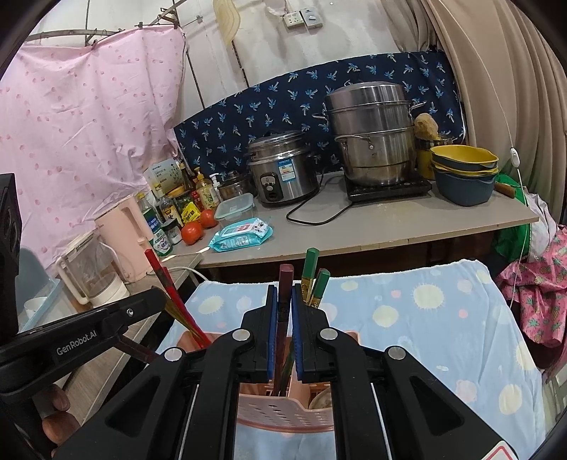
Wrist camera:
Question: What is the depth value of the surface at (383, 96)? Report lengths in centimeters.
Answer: Approx. 46.9 cm.

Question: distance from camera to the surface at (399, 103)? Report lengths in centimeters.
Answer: Approx. 47.6 cm.

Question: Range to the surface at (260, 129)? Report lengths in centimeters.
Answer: Approx. 94.7 cm.

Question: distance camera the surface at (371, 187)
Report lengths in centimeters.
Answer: Approx. 63.7 cm.

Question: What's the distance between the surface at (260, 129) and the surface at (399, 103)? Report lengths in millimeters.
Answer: Approx. 659 mm.

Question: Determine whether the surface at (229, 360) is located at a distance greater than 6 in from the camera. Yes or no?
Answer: No.

